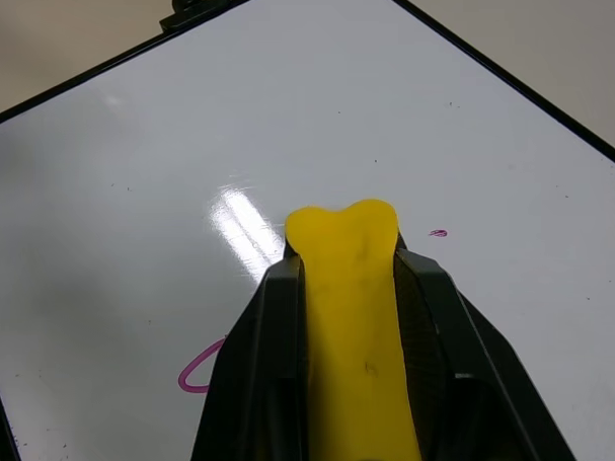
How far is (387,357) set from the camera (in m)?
0.087

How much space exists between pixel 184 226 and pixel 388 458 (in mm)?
100

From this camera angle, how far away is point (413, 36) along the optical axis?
0.565 feet

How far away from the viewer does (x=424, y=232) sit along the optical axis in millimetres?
140

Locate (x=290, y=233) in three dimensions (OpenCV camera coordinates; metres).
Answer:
(-0.004, 0.001, 0.103)

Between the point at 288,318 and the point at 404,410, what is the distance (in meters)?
0.034

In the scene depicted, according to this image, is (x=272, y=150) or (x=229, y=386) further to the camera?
(x=272, y=150)

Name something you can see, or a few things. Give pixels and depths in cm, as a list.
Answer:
- small yellow eraser block [355,334]: 8.9 cm
- curved purple stroke [184,377]: 12.2 cm

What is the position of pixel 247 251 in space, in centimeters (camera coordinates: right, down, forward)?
(-2.1, 0.7, 14.0)

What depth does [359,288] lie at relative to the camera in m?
0.095

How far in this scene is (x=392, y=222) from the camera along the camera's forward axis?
0.340 feet

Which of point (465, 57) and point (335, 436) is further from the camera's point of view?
point (465, 57)

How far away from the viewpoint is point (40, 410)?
0.119 metres

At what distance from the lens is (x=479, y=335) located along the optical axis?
0.067 metres

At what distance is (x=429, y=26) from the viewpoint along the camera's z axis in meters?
0.185

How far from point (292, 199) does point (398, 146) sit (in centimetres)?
4.5

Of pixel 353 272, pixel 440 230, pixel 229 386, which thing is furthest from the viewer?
pixel 440 230

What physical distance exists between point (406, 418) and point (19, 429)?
111 mm
